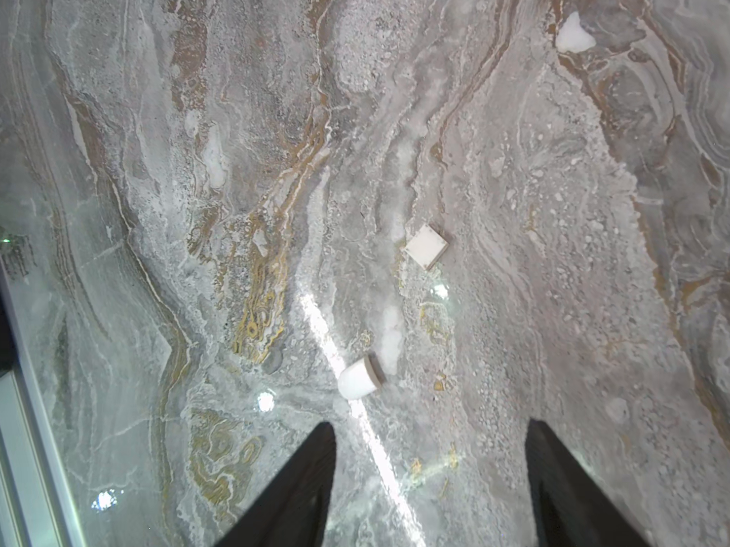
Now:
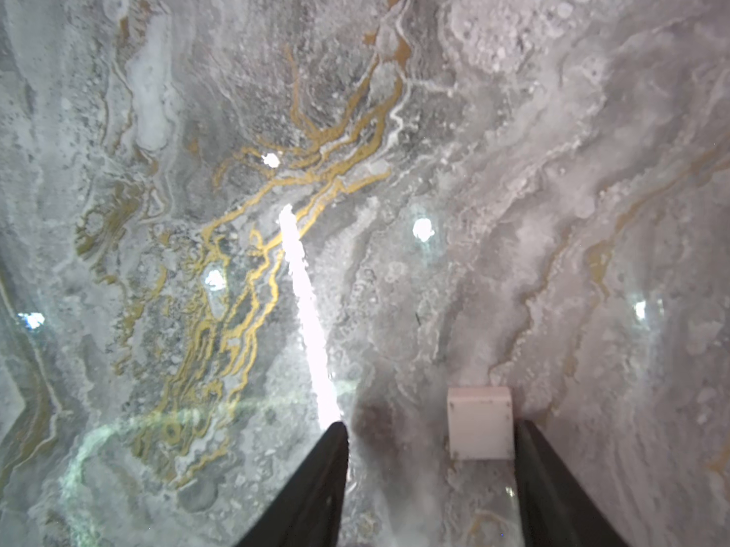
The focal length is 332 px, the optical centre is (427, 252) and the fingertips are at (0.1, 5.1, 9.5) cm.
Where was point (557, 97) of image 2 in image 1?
[395, 90]
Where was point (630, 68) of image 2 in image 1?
[422, 66]
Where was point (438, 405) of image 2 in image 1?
[384, 255]
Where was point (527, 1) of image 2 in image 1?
[370, 57]
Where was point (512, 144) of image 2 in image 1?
[382, 117]
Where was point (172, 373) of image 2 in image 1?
[247, 296]
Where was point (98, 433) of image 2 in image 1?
[213, 348]
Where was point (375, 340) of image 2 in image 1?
[344, 234]
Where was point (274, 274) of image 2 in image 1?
[288, 222]
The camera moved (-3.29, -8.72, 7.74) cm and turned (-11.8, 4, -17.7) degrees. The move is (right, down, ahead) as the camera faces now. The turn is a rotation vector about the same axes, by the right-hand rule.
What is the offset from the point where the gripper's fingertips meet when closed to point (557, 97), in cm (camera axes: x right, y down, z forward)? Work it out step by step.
In image 1: (395, 90)
Lens distortion: small
Corrected for the turn = (395, 90) rotated by (11.8, -4, 17.7) degrees = (435, -12)
Disparity in x = 435 - 557 = -122 px
Pixels from centre = 435 - 427 = 8 px
Depth = (focal length * move right - pixels from centre * move ahead) / disparity = (332 * (-3.29) - 8 * 7.74) / (-122) = (-1092.28 - 61.92) / (-122) = -1154.2 / (-122) = 9.5 cm
Right of the camera ≈ 3.7 cm
Down from the camera ≈ -4.1 cm
From the fingertips = (right, down, depth) - fingertips = (3.7, -4.1, 9.5) - (0.1, 5.1, 9.5) = (3.6, -9.2, 0.0) cm
Between the fingers? no
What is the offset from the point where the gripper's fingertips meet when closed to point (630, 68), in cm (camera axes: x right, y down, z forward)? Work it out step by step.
In image 1: (422, 66)
Lens distortion: small
Corrected for the turn = (422, 66) rotated by (11.8, -4, 17.7) degrees = (474, -30)
Disparity in x = 474 - 630 = -156 px
Pixels from centre = 474 - 427 = 47 px
Depth = (focal length * move right - pixels from centre * move ahead) / disparity = (332 * (-3.29) - 47 * 7.74) / (-156) = (-1092.28 - 363.78) / (-156) = -1456.06 / (-156) = 9.3 cm
Right of the camera ≈ 5.7 cm
Down from the camera ≈ -4.8 cm
From the fingertips = (right, down, depth) - fingertips = (5.7, -4.8, 9.3) - (0.1, 5.1, 9.5) = (5.6, -9.9, -0.2) cm
Between the fingers? no
